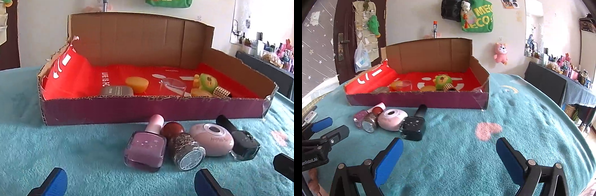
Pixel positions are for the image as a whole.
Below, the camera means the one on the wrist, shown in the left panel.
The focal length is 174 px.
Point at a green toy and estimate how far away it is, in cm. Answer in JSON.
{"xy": [208, 83], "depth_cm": 28.4}
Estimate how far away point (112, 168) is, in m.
0.15
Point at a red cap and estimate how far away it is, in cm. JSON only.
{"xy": [172, 130], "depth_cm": 17.2}
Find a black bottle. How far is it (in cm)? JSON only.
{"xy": [240, 141], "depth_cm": 16.5}
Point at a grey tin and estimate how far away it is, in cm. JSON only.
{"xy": [117, 90], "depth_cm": 24.0}
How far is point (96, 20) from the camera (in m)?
0.35
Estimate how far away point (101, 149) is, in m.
0.17
